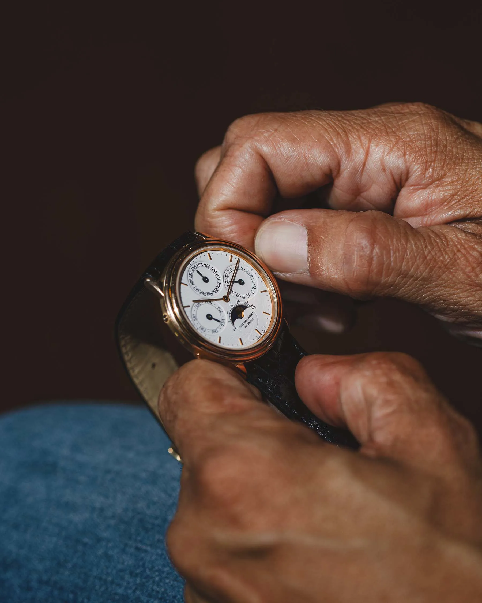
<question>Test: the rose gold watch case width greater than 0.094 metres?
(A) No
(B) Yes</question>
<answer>(A) No</answer>
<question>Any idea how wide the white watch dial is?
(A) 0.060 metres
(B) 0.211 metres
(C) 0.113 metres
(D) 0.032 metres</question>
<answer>(D) 0.032 metres</answer>
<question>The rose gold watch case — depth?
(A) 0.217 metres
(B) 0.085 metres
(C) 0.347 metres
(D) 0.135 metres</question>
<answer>(A) 0.217 metres</answer>
